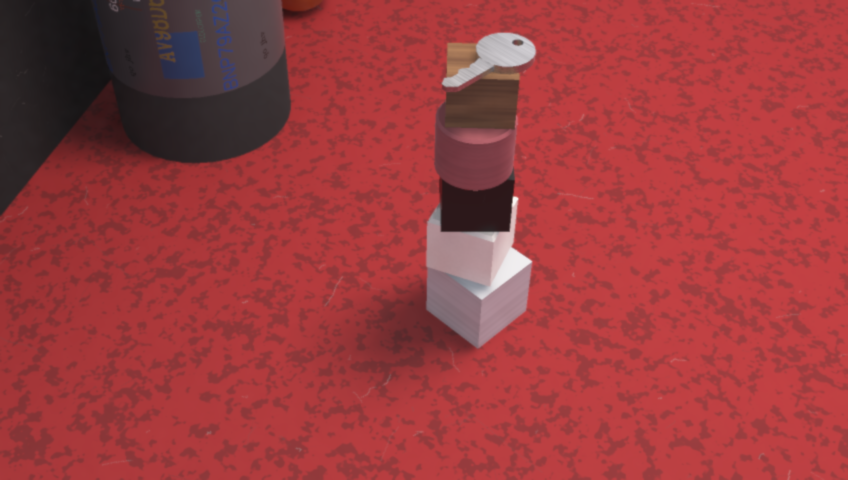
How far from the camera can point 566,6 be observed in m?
0.610

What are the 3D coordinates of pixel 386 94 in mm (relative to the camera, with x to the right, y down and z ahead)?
(-20, -78, 545)

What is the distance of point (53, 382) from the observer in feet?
1.329

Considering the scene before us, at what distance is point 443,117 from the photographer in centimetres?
35.6

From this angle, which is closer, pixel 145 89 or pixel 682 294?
pixel 682 294

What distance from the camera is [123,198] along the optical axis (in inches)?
19.02

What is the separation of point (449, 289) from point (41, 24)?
235 mm

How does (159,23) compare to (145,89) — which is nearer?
(159,23)

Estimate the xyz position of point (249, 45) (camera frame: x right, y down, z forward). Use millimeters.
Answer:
(-81, -90, 470)

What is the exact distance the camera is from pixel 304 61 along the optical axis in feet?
1.856

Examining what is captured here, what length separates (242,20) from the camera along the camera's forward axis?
45.9 centimetres

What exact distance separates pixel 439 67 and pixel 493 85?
22.9 cm

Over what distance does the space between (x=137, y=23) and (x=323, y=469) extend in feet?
0.703

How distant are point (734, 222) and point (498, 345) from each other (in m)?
0.138

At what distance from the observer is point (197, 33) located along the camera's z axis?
0.451m

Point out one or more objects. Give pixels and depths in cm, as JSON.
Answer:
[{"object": "cylinder", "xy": [473, 154], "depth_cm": 35.1}, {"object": "key", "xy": [494, 60], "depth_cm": 33.9}]

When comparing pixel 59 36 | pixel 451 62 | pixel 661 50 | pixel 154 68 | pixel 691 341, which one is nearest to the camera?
pixel 451 62

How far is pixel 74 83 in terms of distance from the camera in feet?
1.690
